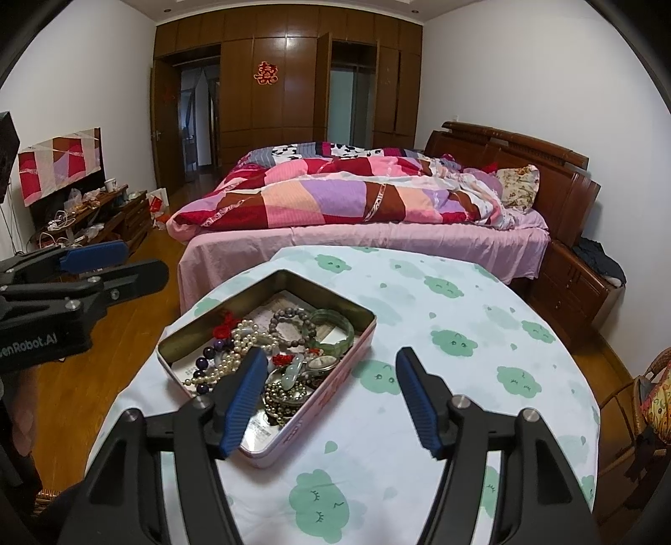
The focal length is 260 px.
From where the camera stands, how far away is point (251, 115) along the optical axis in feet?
8.333

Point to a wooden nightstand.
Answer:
(579,285)

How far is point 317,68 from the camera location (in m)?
2.308

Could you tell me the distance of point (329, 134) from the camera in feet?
11.359

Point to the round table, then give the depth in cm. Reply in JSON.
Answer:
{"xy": [461, 336], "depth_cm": 30.7}

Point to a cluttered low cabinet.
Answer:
(97, 218)

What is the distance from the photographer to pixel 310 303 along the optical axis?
1.109 feet

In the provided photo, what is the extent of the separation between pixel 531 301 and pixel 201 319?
1754 mm

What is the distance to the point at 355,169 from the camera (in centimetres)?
115.1

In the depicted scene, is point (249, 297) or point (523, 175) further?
point (523, 175)

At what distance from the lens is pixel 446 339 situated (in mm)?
303

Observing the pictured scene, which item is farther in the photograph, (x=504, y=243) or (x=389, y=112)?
(x=389, y=112)

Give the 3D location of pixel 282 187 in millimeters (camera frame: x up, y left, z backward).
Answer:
(384, 174, -936)

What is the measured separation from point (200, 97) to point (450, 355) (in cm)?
515.9

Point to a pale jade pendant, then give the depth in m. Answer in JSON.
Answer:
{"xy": [289, 375], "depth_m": 0.238}

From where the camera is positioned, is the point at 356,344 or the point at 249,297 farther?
the point at 249,297

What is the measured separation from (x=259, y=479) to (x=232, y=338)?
5.72 inches

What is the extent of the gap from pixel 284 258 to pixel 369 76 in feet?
11.482

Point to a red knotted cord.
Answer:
(224,329)

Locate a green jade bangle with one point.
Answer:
[331,331]

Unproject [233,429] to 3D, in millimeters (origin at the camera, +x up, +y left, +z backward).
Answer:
(-48, 31, -72)

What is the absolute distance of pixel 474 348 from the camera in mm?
288

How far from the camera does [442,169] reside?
1469mm
